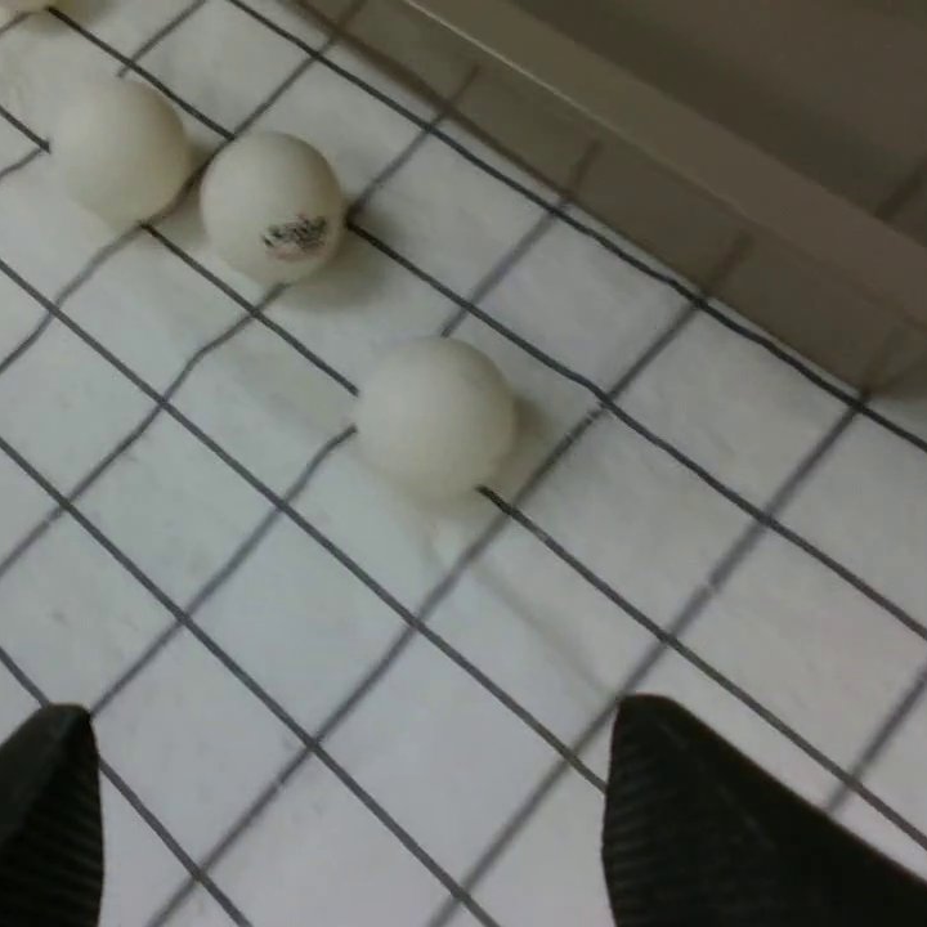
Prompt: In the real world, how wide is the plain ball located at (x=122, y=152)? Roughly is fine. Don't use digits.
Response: four centimetres

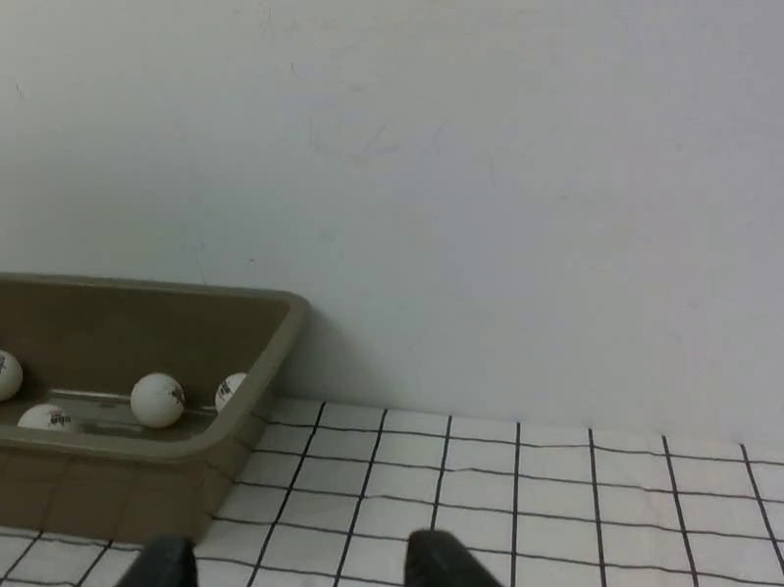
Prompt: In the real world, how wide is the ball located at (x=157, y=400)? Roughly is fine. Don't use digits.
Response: four centimetres

